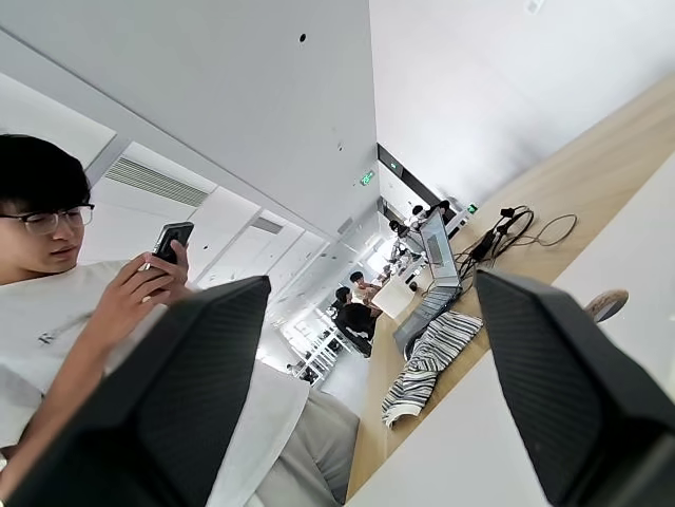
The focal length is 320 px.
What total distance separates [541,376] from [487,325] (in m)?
0.027

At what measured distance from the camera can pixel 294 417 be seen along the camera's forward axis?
2.211 feet

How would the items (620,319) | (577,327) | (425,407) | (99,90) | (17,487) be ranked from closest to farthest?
(17,487), (577,327), (620,319), (425,407), (99,90)

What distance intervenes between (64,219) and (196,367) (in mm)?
740

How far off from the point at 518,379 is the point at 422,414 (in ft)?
1.625

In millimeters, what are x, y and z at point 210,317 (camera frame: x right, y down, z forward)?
(-30, 10, 68)

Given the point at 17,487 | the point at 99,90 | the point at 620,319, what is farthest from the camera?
the point at 99,90

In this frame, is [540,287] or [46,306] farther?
[46,306]

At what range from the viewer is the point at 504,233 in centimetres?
95.9

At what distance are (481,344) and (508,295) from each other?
0.509 meters

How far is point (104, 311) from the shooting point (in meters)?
0.481

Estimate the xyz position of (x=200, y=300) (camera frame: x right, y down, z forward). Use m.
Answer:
(-0.033, 0.007, 0.071)

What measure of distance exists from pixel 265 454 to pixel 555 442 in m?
0.665

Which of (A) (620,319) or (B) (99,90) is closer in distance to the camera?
(A) (620,319)

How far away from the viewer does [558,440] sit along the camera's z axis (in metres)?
0.063

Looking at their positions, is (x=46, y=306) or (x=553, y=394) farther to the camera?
(x=46, y=306)

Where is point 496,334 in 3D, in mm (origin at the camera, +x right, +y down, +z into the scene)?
(39, 17, 87)

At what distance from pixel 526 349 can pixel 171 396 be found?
73 mm

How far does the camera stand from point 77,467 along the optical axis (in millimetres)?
44

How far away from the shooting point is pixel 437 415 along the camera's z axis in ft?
1.372

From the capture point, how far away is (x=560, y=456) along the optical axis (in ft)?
0.203

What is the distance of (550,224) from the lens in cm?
72.1

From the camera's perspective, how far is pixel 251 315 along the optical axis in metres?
0.088
